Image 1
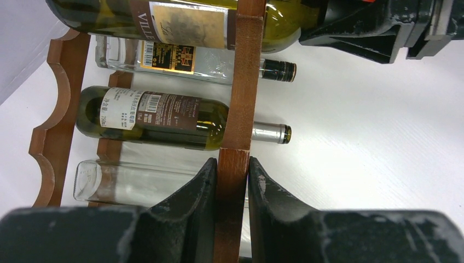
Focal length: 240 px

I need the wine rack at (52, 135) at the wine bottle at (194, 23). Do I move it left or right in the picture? right
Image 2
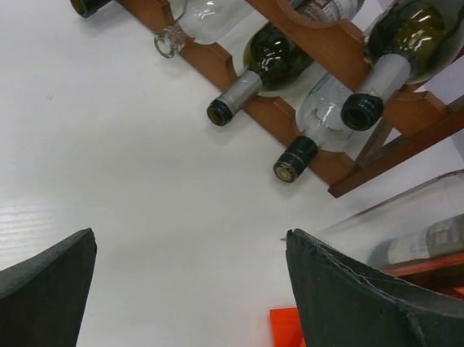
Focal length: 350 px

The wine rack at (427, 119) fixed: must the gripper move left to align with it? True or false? False.
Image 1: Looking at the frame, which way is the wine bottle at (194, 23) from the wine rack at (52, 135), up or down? up
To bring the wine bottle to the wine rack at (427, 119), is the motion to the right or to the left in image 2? right
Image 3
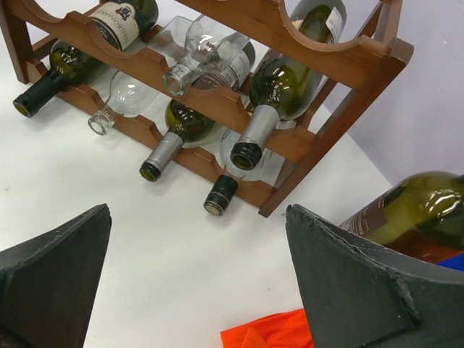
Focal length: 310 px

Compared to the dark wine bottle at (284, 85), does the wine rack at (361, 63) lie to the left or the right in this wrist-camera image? right
